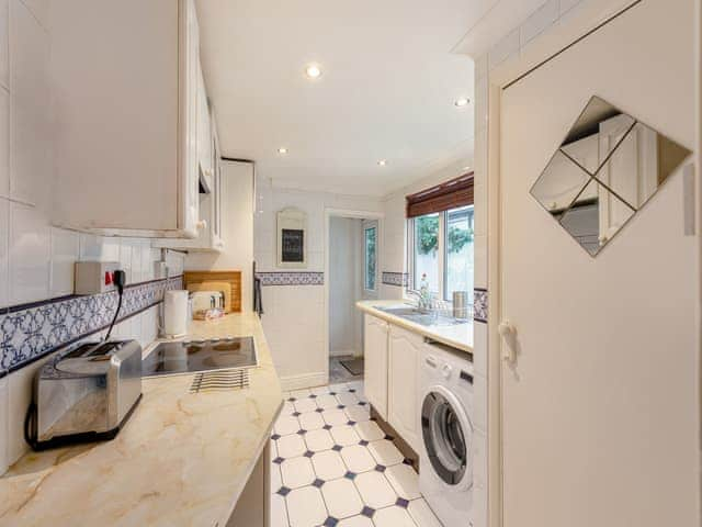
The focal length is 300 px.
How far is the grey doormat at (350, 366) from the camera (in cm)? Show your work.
Endpoints: (338, 362), (363, 362)
Actual size ≈ 31.7 cm
Size in the image = 363 - 338 = 25 px
Distance = focal length × actual size / size in the image = 300 × 31.7 / 25 = 380.4 cm
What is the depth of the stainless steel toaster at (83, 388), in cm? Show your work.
Endpoints: (32, 394), (142, 394)
Actual size ≈ 24.4 cm
Size in the image = 142 - 32 = 110 px
Distance = focal length × actual size / size in the image = 300 × 24.4 / 110 = 66.5 cm
